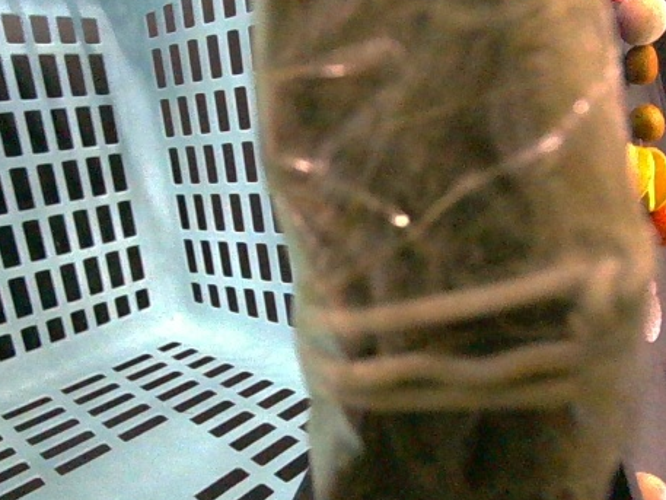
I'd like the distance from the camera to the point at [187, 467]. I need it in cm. Close to 24.0 cm.
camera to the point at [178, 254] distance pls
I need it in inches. Looks like 13.9 in.
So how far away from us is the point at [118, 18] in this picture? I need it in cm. About 31.0 cm from the camera.
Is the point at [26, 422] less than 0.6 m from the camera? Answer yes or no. Yes
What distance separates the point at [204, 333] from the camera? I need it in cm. About 34.9 cm.
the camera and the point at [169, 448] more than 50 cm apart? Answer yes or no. No
